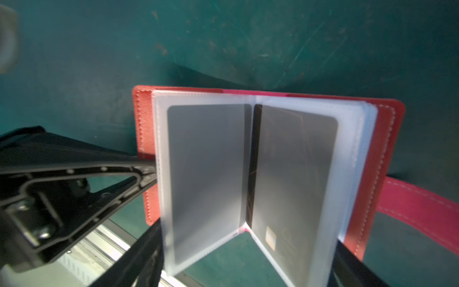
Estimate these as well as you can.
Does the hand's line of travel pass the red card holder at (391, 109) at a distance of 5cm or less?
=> no
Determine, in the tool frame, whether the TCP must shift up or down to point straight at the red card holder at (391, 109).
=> up
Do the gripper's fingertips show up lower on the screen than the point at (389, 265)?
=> no
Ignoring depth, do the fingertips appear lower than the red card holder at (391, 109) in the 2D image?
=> yes
